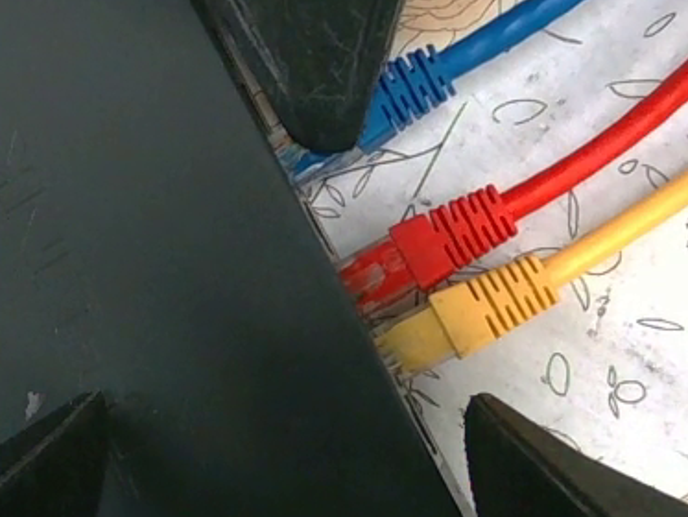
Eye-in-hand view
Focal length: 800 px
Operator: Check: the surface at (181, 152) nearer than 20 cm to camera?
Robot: Yep
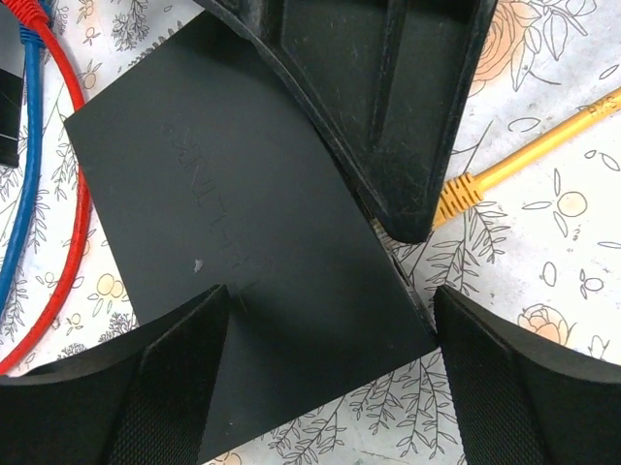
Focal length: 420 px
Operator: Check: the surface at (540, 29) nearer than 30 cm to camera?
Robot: Yep
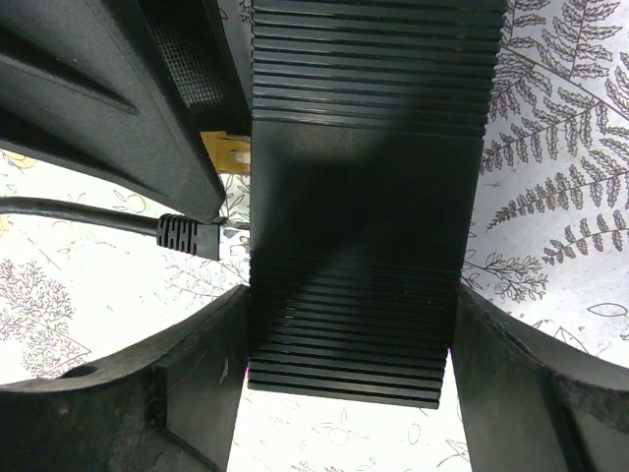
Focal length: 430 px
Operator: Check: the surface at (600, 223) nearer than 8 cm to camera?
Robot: Nope
